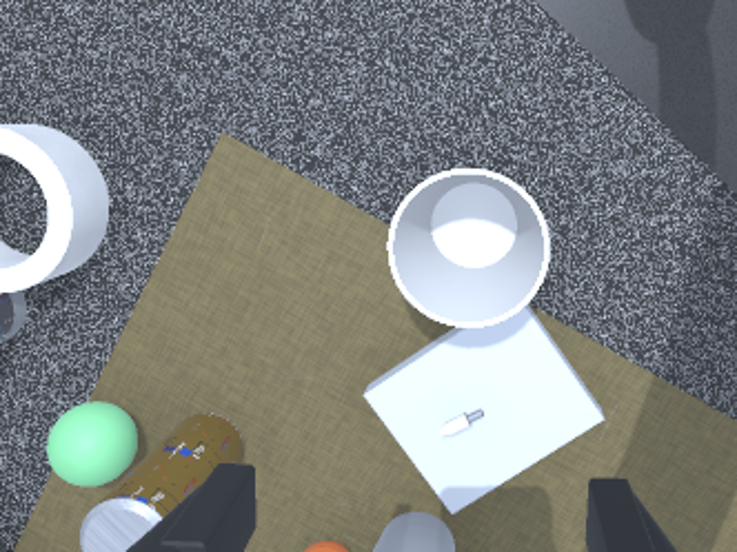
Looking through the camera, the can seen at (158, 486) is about 48.2 centimetres away.
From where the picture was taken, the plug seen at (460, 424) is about 52.7 centimetres away.
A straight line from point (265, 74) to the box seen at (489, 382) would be 25.4 centimetres long.
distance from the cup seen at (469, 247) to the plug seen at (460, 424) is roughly 11.8 centimetres
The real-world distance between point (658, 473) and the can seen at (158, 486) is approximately 33.0 centimetres.
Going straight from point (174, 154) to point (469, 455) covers 28.7 centimetres.
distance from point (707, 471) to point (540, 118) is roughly 27.2 centimetres
